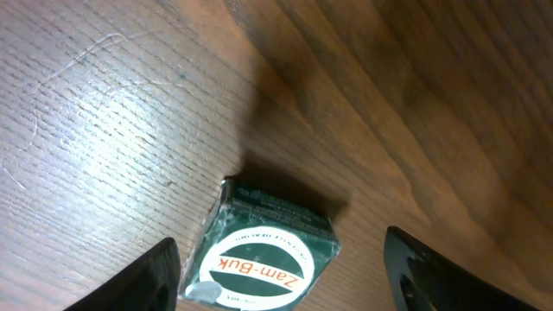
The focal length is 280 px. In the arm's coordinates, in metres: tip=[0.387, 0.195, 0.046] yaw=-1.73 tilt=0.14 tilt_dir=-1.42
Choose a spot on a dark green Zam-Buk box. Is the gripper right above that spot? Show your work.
Dark green Zam-Buk box: pixel (268, 247)
Spot straight below the gripper: (264, 206)
Gap right in the picture ≈ 0.001 m
Gap up in the picture ≈ -0.018 m
Picture right, in the arm's axes = (cos(yaw), sin(yaw)) = (cos(-1.73), sin(-1.73)) = (-0.159, -0.987)
Picture up, in the arm's axes = (-sin(yaw), cos(yaw)) = (0.987, -0.159)
Move = gap right × picture right + gap up × picture up = 0.001 × (-0.159, -0.987) + (-0.018) × (0.987, -0.159) = (-0.018, 0.002) m
Goal = tip + move = (0.387, 0.195) + (-0.018, 0.002) = (0.369, 0.197) m
Distance to move = √((-0.018)² + 0.002²) = 0.018 m
Lined up (within 0.02 m)? 0.018 < 0.02, so yes
